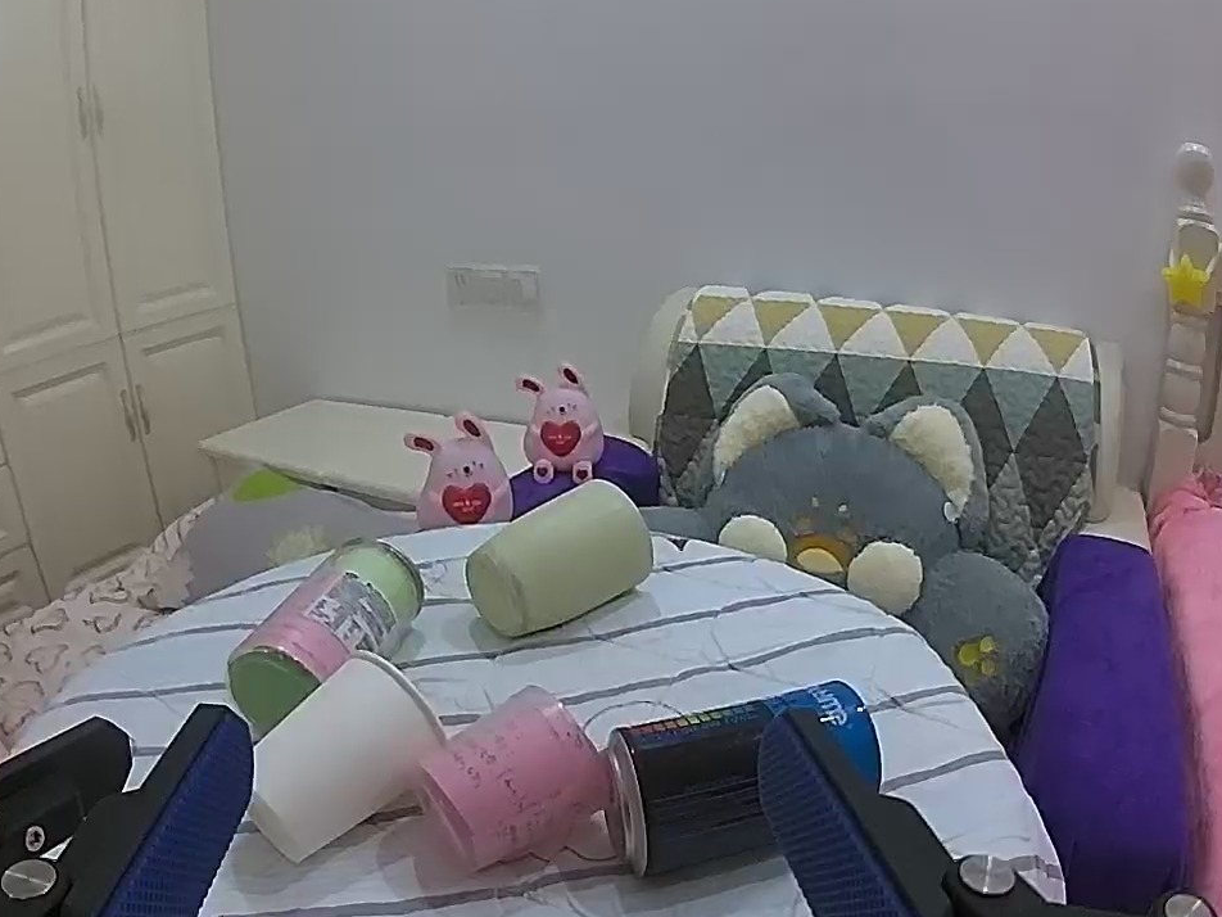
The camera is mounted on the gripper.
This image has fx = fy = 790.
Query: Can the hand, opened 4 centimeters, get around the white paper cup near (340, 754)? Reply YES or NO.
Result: NO.
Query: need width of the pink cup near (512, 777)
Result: 6.9 centimeters.
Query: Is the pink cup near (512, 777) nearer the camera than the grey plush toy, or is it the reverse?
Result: The pink cup.
